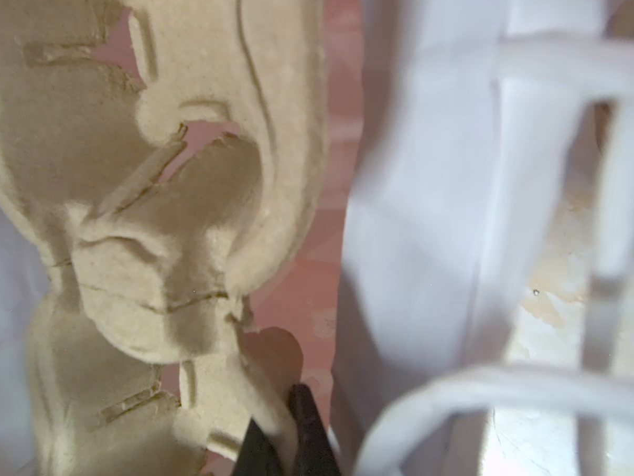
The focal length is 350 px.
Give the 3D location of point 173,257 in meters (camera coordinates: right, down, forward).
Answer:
(-0.034, 0.004, 0.080)

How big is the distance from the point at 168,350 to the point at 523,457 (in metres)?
0.272

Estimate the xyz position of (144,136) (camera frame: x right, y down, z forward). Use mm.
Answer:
(-53, -29, 102)

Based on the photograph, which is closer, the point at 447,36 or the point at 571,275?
the point at 447,36

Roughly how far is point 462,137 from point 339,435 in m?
0.079

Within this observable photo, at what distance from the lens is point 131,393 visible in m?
0.112

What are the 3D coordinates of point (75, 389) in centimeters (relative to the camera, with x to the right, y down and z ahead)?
(-6.9, 4.0, 9.8)

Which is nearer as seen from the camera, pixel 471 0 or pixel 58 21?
pixel 471 0

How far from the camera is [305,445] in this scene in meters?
0.076

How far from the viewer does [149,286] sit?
0.263ft

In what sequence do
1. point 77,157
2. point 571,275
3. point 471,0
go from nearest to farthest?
1. point 471,0
2. point 77,157
3. point 571,275

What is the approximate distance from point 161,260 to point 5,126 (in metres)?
0.054

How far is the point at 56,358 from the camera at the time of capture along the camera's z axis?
94 mm

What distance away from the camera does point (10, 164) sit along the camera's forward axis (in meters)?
0.083

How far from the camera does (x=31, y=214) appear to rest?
3.36 inches

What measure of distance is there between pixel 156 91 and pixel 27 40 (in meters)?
0.033

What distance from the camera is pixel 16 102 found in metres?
0.083

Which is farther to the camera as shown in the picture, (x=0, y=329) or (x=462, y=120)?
(x=0, y=329)

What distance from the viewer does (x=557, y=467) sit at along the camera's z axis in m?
0.252

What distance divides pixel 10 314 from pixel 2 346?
1.0cm

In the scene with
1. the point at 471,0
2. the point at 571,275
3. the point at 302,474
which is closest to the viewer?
the point at 471,0

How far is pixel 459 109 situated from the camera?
5.3cm

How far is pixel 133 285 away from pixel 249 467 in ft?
0.147
